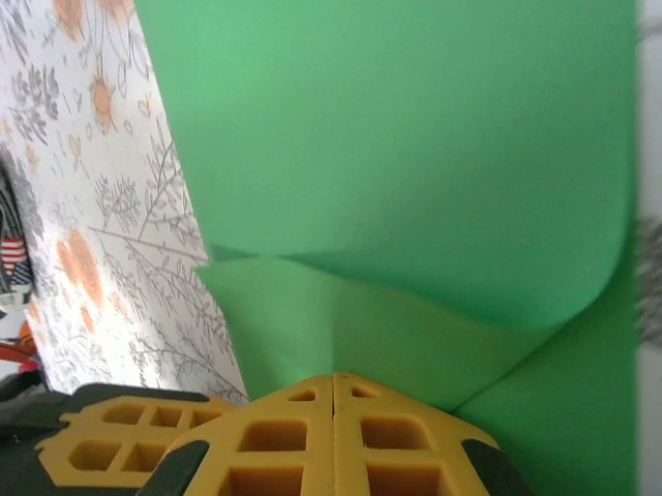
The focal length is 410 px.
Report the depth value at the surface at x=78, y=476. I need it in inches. It's about 3.4 inches away.
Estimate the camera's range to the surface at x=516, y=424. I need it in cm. It's roughly 6.4 centimetres from the lens.
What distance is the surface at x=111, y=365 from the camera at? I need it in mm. Estimated at 256 millimetres.
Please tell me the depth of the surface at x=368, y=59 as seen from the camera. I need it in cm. Looks like 6.4 centimetres.
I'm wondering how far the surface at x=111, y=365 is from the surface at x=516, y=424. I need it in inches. My estimate is 10.2 inches.
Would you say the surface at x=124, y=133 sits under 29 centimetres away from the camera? yes
